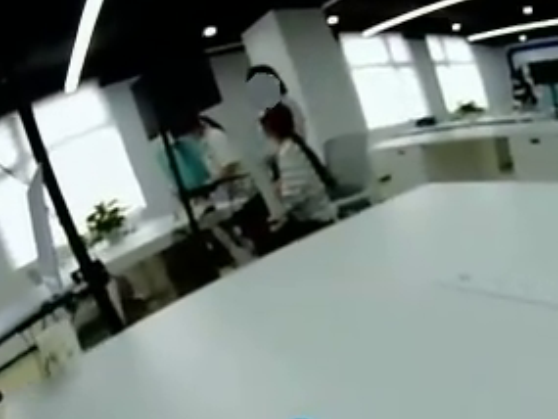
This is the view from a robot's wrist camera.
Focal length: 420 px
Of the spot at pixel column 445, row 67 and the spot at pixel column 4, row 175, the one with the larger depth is the spot at pixel column 445, row 67.
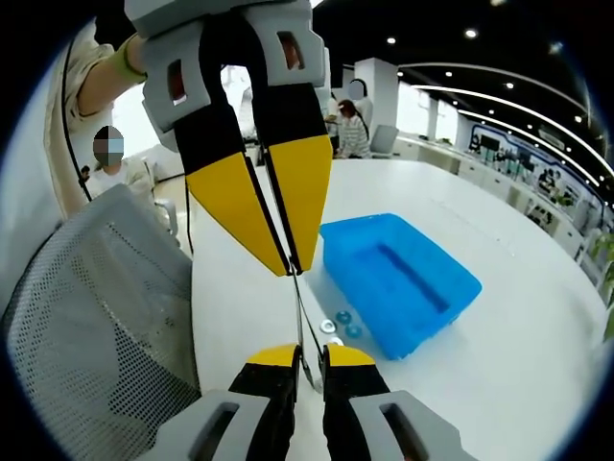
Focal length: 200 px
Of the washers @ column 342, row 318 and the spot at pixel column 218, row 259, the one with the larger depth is the spot at pixel column 218, row 259.
